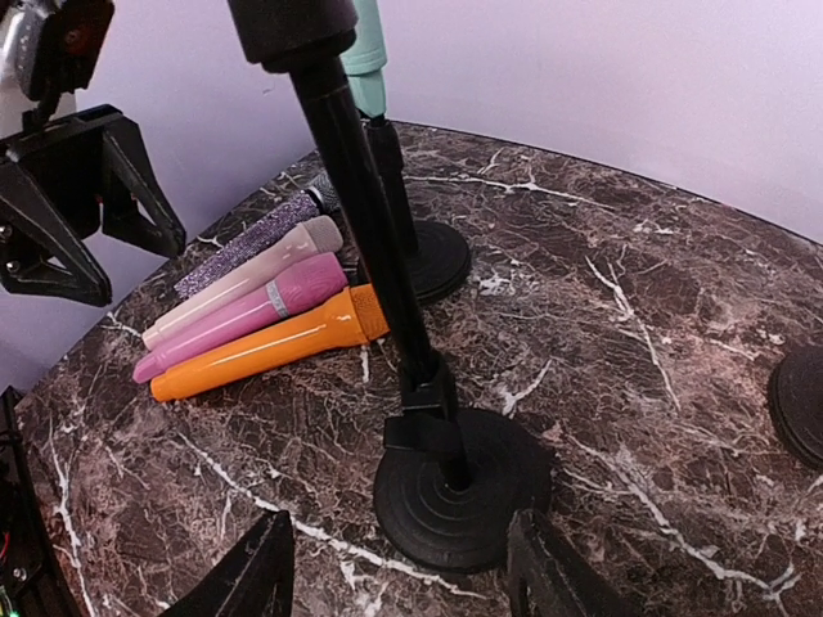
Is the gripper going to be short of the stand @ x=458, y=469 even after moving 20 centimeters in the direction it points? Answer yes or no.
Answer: no
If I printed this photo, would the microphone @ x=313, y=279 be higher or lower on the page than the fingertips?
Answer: higher
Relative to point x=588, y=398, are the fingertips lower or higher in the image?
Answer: lower
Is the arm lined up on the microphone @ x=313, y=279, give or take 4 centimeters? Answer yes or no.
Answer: no
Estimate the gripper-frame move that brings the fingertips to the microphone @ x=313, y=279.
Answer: left by 7.8 centimeters / down by 5.4 centimeters / forward by 29.5 centimeters
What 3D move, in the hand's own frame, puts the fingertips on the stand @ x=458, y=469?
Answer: right by 3.2 centimeters / down by 9.2 centimeters / forward by 10.9 centimeters
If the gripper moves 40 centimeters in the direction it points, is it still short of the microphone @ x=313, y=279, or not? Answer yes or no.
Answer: no
